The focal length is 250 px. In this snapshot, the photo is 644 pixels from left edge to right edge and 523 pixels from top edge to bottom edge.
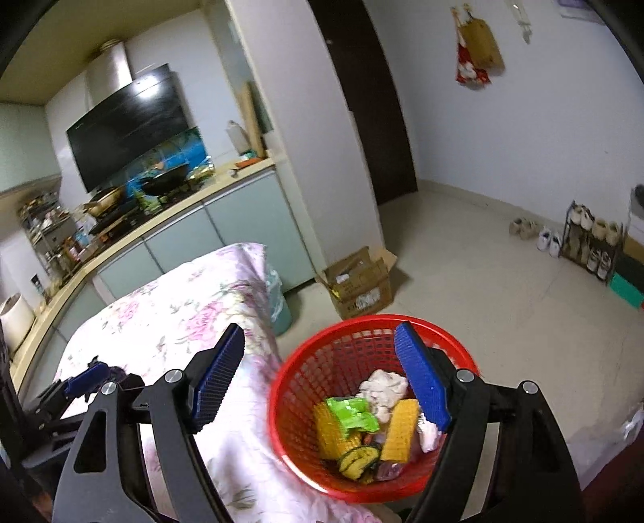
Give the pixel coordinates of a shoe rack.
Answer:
(591,241)

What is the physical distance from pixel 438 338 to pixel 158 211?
1.33 m

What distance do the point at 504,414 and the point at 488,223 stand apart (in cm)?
178.8

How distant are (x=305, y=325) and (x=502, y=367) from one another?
0.94 m

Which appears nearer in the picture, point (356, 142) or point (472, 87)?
point (356, 142)

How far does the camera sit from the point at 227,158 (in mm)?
1471

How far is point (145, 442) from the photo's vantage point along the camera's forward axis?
17.7cm

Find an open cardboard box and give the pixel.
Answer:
(358, 285)

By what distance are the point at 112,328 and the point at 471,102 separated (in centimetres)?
215.2

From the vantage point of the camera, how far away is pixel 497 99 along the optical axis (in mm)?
1003

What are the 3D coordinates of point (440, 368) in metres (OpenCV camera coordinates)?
(0.045, 0.038, 0.078)

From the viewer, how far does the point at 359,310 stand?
3.625ft

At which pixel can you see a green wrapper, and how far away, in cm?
(352, 414), 24.7 cm

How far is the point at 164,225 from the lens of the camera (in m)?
1.01

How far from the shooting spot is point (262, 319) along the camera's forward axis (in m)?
0.37

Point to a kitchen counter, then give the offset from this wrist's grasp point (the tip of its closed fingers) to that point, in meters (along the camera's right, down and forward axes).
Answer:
(158, 218), offset (-0.765, -0.256, 0.853)

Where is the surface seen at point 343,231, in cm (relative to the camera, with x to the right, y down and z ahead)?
(10.8, -14.5, 109.8)

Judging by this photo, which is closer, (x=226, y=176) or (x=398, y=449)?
(x=398, y=449)

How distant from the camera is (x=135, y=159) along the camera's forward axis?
3.923 feet

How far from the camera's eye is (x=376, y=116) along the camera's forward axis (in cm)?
178.0

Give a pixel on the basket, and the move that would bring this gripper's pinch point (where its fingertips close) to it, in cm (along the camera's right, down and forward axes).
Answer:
(363,321), offset (4.9, 2.9, 15.1)

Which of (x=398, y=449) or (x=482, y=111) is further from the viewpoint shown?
(x=482, y=111)

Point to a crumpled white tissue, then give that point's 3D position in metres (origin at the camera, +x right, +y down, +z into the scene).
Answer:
(382, 389), at (0.074, 0.147, 0.259)
